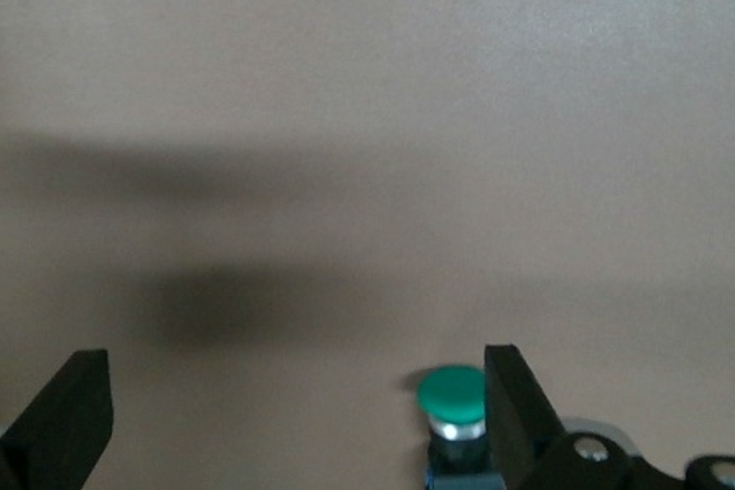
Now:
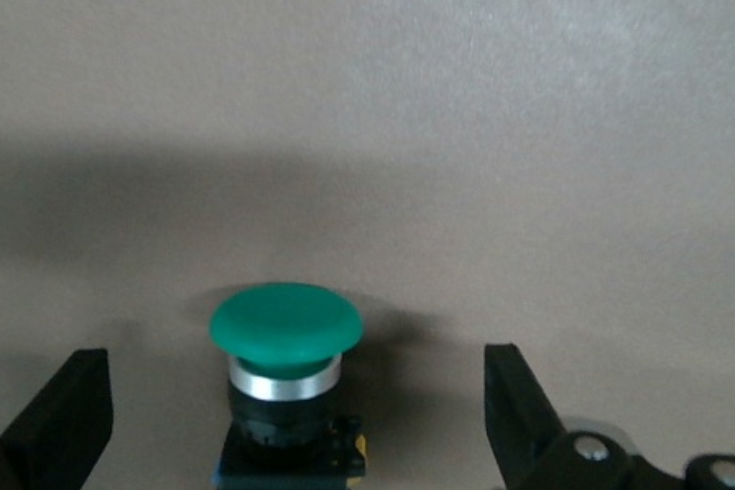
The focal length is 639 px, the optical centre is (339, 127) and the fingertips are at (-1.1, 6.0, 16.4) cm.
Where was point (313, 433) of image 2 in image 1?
[481, 453]
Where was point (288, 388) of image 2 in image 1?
[465, 431]
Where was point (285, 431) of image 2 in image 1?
[467, 454]
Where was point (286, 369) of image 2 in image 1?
[463, 422]
